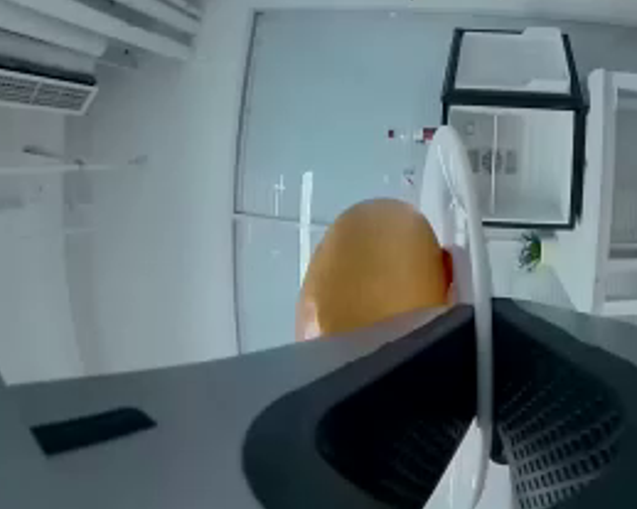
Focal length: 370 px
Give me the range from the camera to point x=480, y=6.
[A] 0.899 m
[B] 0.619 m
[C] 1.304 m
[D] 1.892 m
C
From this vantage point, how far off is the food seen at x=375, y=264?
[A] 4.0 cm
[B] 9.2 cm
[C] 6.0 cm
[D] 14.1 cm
D
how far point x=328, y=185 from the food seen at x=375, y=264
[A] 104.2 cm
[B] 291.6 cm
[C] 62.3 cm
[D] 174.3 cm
D
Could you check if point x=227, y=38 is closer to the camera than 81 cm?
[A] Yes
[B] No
B
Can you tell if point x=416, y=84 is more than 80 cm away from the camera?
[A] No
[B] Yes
B
